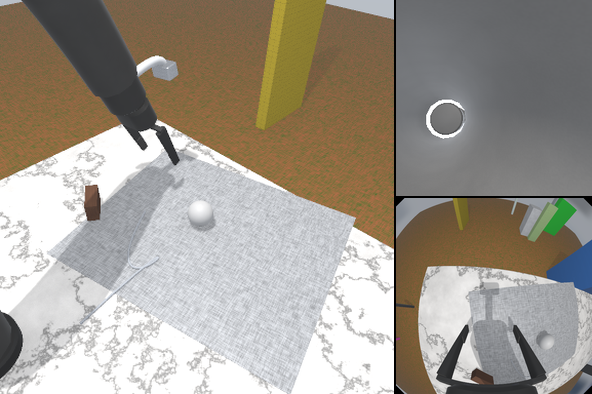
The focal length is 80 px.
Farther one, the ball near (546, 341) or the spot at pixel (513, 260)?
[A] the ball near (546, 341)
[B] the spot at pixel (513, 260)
B
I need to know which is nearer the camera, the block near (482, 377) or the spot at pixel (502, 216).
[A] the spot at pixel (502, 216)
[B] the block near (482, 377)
B
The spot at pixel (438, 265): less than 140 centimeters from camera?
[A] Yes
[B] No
A
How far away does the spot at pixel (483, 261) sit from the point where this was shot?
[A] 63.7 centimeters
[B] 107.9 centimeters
B
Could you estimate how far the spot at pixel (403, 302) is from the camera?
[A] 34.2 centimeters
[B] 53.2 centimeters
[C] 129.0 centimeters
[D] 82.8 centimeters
D
